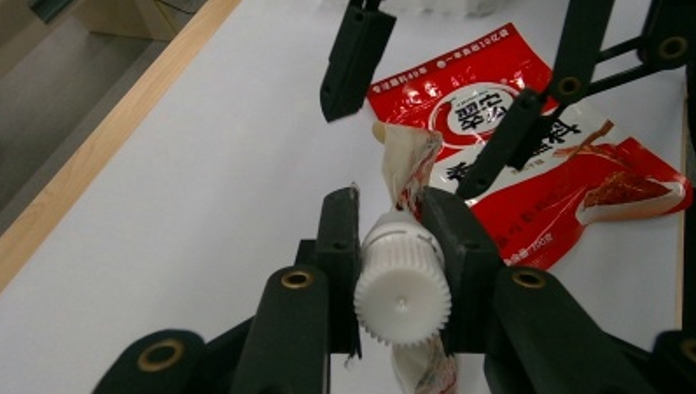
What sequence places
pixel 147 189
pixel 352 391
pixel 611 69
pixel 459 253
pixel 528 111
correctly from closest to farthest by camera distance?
pixel 459 253 < pixel 528 111 < pixel 352 391 < pixel 611 69 < pixel 147 189

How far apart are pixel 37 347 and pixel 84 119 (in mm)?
1448

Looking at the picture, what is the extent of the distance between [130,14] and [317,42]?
5.060 feet

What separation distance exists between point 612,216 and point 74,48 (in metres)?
2.19

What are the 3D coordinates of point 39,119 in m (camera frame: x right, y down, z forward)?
(-1.238, -0.308, 1.519)

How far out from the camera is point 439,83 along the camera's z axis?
35.2 centimetres

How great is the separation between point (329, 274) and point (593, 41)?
0.10 meters

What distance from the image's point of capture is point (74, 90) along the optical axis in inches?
62.02

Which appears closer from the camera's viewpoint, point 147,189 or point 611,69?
point 611,69

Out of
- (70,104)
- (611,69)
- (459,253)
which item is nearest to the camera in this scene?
(459,253)

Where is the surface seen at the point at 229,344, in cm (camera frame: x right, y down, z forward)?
(-2.1, 2.6, 6.6)

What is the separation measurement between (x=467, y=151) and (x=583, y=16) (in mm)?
211

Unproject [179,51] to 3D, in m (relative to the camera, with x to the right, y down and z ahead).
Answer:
(-0.228, -0.196, 0.513)

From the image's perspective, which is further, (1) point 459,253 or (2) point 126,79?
(2) point 126,79

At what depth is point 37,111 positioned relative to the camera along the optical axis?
1.55 metres

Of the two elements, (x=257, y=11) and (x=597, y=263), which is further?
(x=257, y=11)

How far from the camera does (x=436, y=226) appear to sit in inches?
3.54

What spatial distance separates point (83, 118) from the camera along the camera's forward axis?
146.7 cm

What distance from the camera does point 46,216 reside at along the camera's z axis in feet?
1.33

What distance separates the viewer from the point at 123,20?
161.7 centimetres

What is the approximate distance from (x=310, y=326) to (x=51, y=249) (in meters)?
0.40

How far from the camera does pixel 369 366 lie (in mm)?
247

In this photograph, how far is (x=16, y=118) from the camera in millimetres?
1556
